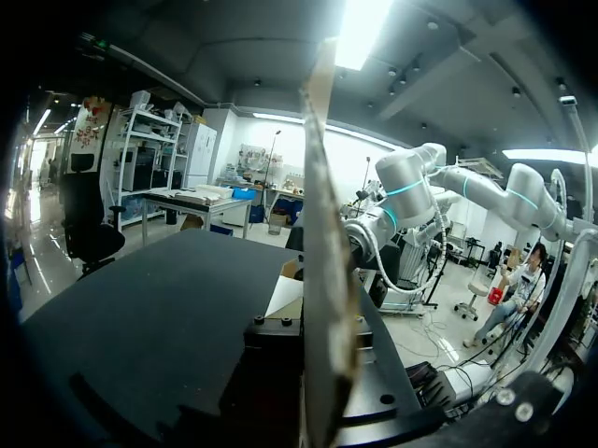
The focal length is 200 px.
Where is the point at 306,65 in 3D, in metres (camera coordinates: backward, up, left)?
(-2.645, 3.014, 0.037)

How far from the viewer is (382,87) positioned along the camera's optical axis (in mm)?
2802

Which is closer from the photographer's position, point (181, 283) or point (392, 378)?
point (392, 378)

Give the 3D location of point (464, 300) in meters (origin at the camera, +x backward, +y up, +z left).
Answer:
(-2.155, -1.060, -2.396)

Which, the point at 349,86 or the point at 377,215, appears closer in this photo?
the point at 377,215

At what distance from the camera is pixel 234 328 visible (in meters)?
0.30

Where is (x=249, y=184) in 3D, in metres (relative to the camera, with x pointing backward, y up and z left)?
(-4.351, 1.083, 1.349)

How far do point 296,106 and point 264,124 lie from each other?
96.8 centimetres

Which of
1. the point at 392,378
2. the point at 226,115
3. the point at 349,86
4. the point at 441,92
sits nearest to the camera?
the point at 392,378

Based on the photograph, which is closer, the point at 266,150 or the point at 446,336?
the point at 446,336

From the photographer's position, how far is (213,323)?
0.963 ft

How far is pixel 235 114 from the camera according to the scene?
396.8 cm

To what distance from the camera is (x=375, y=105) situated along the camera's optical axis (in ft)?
11.99

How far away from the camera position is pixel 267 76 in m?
3.15

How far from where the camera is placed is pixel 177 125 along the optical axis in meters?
2.39

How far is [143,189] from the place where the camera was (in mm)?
2082

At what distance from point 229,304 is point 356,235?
0.999ft

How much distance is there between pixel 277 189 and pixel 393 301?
3.38 m

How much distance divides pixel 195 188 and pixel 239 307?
5.562 feet

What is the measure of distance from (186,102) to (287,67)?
2.30 meters

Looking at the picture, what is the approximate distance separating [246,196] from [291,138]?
10.069 ft

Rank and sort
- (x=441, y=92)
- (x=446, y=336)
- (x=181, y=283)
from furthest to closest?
(x=441, y=92), (x=446, y=336), (x=181, y=283)

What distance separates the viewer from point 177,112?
2.36 m
